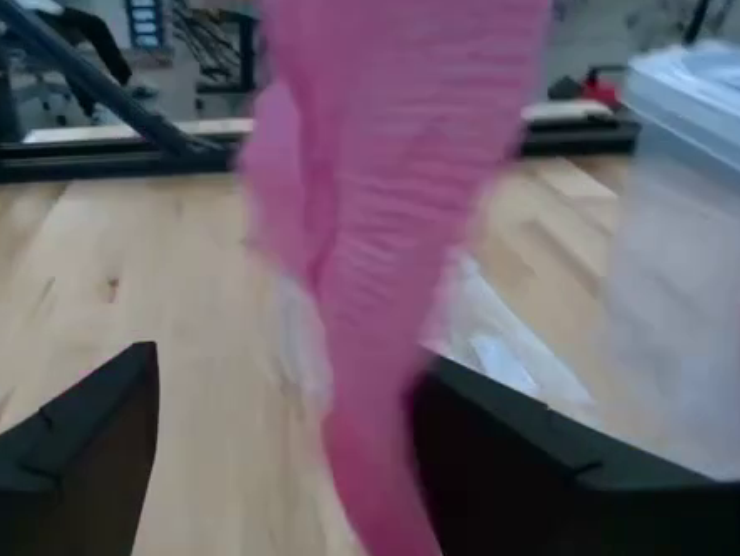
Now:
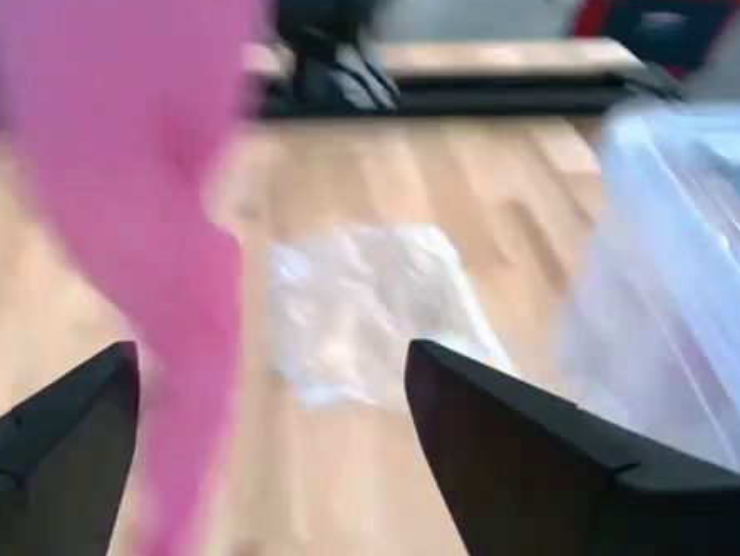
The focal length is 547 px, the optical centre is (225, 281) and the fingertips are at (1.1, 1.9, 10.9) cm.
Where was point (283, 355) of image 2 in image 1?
[298, 365]
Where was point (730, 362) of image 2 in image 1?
out of view
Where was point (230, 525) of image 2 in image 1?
[249, 541]
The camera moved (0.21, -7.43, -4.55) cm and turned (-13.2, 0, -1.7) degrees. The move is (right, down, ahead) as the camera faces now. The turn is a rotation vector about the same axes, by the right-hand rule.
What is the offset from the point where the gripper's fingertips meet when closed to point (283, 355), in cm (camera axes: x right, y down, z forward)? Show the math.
In image 1: (298, 365)
Lens distortion: small
Without the rotation = (298, 365) rotated by (13.2, 0, 1.7) degrees = (297, 240)
Shift in y = 240 - 355 = -115 px
Pixels from centre = 240 - 281 = -41 px
Depth = (focal length · move down - pixels from centre · move ahead) / shift = (547 · (-7.43) - (-41) · (-4.55)) / (-115) = (-4064.21 - 186.55) / (-115) = -4250.76 / (-115) = 37.0 cm
Right of the camera = (x - centre x) · depth / focal length = (283 - 225) · 37.0 / 547 = 3.9 cm
Down from the camera = (y - centre y) · depth / focal length = (355 - 281) · 37.0 / 547 = 5.0 cm
From the fingertips = (right, down, depth) - fingertips = (3.9, 5.0, 37.0) - (1.1, 1.9, 10.9) = (2.8, 3.1, 26.1) cm
Between the fingers? no
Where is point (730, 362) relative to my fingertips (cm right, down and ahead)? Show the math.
In image 1: out of view, so can't triangulate
Depth ≈ 19.1 cm
Right of the camera ≈ 17.9 cm
Down from the camera ≈ 2.9 cm
From the fingertips = (right, down, depth) - fingertips = (17.9, 2.9, 19.1) - (1.1, 1.9, 10.9) = (16.8, 1.0, 8.2) cm
Between the fingers? no
